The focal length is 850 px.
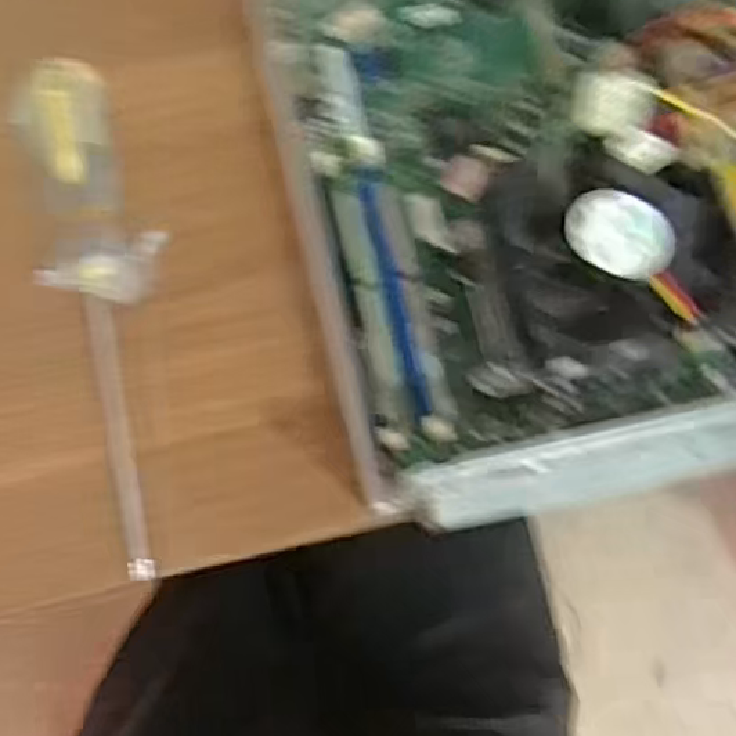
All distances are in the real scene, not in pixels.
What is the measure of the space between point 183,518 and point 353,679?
0.482 feet

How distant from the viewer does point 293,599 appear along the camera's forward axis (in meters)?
0.487

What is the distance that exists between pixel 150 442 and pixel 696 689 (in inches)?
38.07

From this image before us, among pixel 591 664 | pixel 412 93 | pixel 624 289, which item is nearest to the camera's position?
pixel 624 289

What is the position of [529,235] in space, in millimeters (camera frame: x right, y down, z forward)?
(66, -55, 379)

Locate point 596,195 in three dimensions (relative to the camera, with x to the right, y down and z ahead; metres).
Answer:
(0.093, -0.071, 0.377)

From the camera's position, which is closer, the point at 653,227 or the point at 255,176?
the point at 653,227

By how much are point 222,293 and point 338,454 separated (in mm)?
99

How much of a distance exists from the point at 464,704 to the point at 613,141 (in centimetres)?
29.4

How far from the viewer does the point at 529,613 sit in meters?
0.499

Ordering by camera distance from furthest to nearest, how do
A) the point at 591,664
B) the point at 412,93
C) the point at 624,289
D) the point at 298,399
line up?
the point at 591,664
the point at 412,93
the point at 298,399
the point at 624,289

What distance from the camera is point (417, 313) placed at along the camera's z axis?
430 millimetres

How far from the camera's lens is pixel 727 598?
44.50 inches

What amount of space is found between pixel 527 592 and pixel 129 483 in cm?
24.6

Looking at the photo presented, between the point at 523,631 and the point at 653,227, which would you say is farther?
the point at 523,631

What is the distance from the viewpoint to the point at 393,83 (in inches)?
18.20

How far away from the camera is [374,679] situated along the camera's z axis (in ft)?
1.519

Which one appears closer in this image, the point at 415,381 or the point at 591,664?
the point at 415,381

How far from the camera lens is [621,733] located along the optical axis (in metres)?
1.102

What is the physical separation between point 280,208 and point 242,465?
134 mm

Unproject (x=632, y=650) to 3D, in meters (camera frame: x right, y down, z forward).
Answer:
(0.330, 0.361, 1.116)

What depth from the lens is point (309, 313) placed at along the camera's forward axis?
1.397 ft

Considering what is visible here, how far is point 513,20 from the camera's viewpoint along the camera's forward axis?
47.9cm
